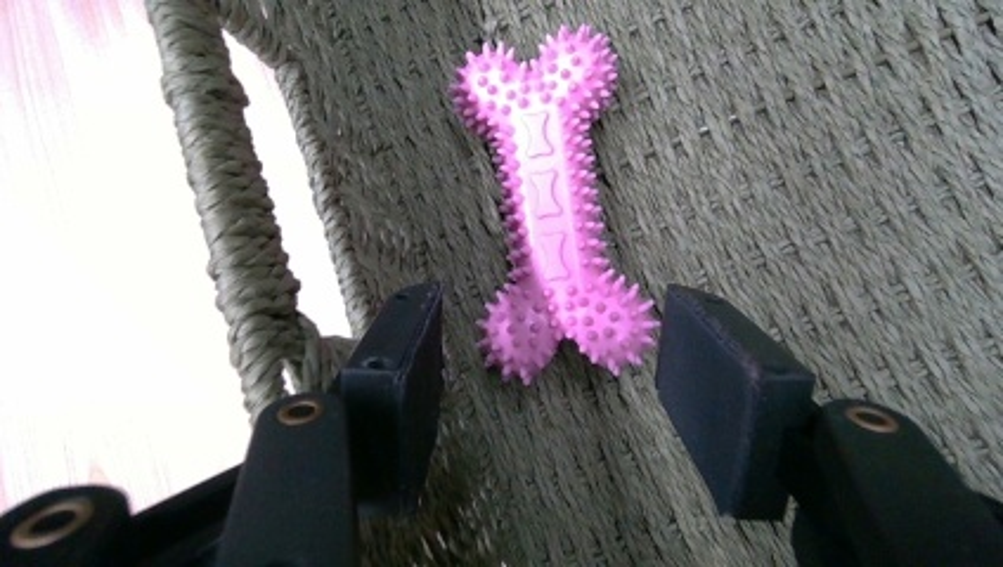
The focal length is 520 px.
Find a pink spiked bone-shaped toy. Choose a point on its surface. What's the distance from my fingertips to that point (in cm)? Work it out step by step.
Where the fingertips would meet: at (541, 313), depth: about 11.2 cm
Pink spiked bone-shaped toy: at (531, 102), depth: about 17.1 cm
Ahead = object depth - fingertip depth = 17.1 - 11.2 = 5.9 cm
Right of the fingertips: about 0.1 cm
Down from the fingertips: about -6.7 cm
Straight-line distance = sqrt(ahead^2 + right^2 + down^2) = sqrt(5.9^2 + 0.1^2 + (-6.7)^2) = 8.9 cm
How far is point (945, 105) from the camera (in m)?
0.173
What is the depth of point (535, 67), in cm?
17.3
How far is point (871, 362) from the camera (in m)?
0.170
